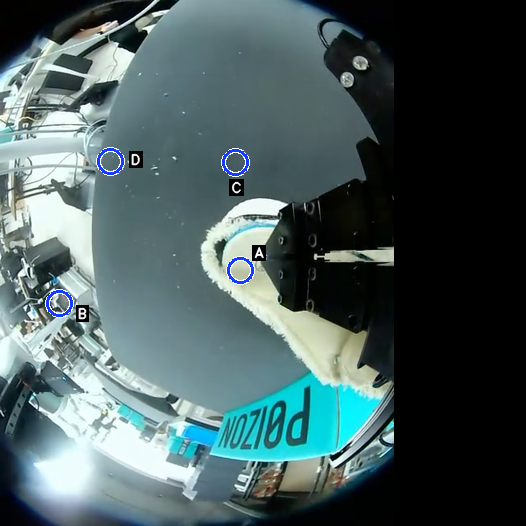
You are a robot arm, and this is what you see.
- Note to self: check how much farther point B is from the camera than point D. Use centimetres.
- 111 cm
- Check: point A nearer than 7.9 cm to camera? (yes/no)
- no
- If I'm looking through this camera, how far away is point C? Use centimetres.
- 13 cm
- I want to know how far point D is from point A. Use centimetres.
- 20 cm
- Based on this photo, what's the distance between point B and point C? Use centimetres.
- 196 cm
